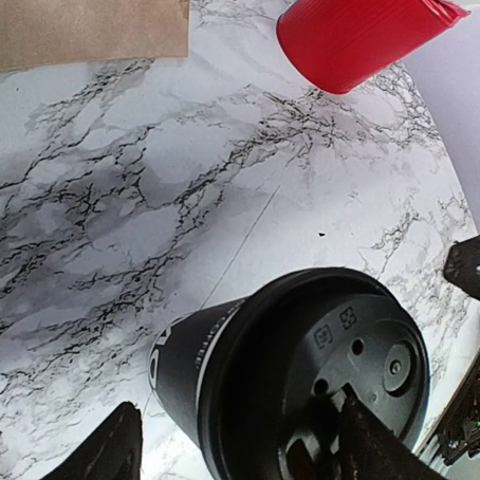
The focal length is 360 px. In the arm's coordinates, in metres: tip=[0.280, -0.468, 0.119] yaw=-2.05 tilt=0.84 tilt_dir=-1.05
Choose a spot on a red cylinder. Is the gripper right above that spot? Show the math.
Red cylinder: pixel (354, 22)
Going straight down, the gripper lands at: (239, 418)
Offset right in the picture ~ 0.131 m
Offset up in the picture ~ 0.251 m
Picture right, in the arm's axes = (cos(yaw), sin(yaw)) = (cos(-2.05), sin(-2.05)) = (-0.461, -0.887)
Picture up, in the arm's axes = (-sin(yaw), cos(yaw)) = (0.887, -0.461)
Move = offset right * picture right + offset up * picture up = 0.131 * (-0.461, -0.887) + 0.251 * (0.887, -0.461) = (0.162, -0.232) m
New position = tip + move = (0.280, -0.468) + (0.162, -0.232) = (0.442, -0.700) m
Distance to move = sqrt(0.162**2 + (-0.232)**2) = 0.283 m
Lined up (within 0.02 m)? 0.283 >= 0.02, so no
